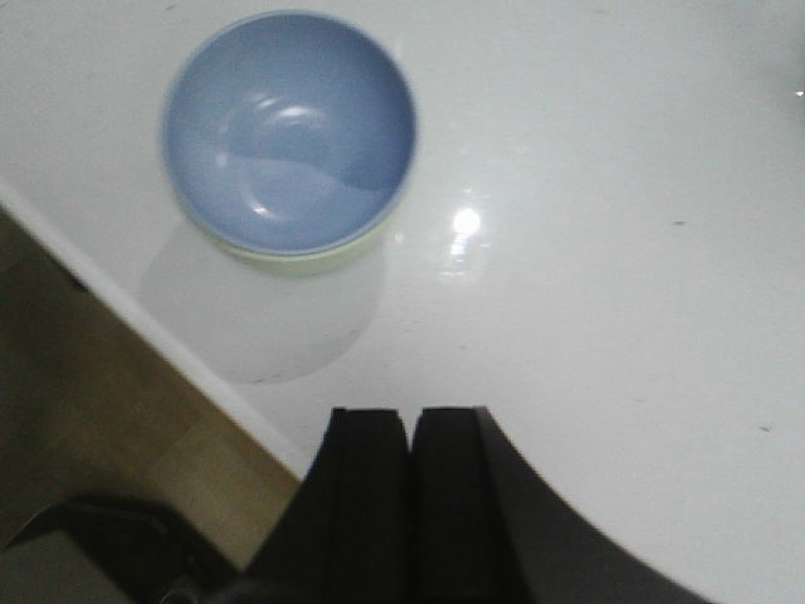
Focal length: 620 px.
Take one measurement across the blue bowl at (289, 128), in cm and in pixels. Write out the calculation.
True size ≈ 13.1 cm
Edges: (164, 135), (414, 135)
Size in the image = 414 - 164 = 250 px
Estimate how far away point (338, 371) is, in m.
0.348
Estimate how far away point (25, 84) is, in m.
0.419
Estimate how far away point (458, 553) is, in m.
0.080
